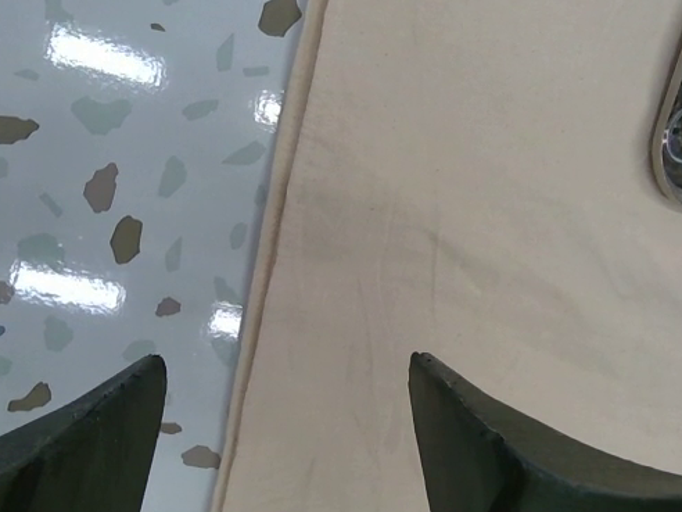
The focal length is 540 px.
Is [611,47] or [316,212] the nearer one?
[316,212]

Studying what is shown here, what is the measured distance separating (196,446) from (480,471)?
192 millimetres

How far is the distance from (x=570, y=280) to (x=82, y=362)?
9.50 inches

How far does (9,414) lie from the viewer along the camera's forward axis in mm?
224

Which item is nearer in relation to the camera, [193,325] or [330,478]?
[193,325]

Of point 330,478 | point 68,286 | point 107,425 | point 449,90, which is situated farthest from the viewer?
point 330,478

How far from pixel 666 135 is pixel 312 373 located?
210mm

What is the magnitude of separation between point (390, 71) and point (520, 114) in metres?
0.068

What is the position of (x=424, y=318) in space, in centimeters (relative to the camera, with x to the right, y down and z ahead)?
(4.1, 3.1, 26.8)

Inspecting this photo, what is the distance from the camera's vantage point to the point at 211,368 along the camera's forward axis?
0.244 metres

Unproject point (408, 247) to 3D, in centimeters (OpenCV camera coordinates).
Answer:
(3.2, -0.4, 25.8)

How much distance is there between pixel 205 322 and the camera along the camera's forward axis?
23.9cm

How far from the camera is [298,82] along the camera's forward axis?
23.1 cm

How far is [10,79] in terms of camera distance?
0.201 meters

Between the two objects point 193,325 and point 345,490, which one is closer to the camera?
point 193,325

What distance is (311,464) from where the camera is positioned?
0.873ft

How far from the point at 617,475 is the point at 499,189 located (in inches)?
8.28

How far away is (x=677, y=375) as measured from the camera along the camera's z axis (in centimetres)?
31.7

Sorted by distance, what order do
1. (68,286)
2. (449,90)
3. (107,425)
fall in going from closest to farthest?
(107,425), (68,286), (449,90)

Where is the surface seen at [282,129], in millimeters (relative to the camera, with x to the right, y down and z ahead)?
(-25, -54, 232)

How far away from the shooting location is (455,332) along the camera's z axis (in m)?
0.273

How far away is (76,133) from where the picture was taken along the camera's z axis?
0.211 m
